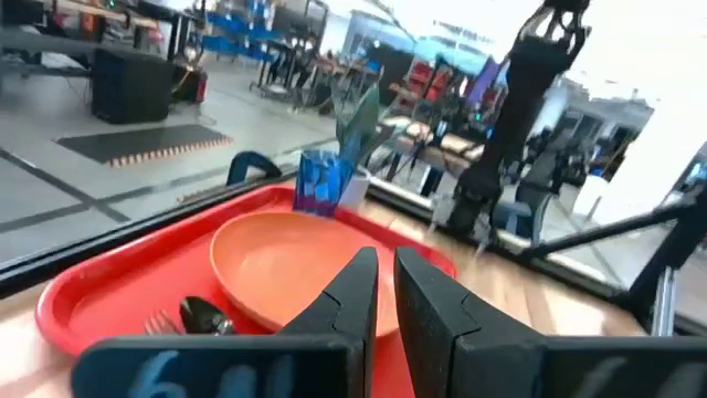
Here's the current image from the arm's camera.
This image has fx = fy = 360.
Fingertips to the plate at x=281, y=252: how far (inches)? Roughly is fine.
About 15 inches
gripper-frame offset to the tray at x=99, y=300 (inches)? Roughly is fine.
10 inches left; 5 inches down; 7 inches forward
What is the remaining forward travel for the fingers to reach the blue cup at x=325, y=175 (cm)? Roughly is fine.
About 43 centimetres
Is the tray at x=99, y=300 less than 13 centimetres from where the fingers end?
No
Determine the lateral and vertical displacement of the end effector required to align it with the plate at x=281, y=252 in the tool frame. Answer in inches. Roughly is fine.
4 inches left; 7 inches down
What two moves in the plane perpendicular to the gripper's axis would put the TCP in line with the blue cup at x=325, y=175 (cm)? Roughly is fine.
6 centimetres left; 9 centimetres down
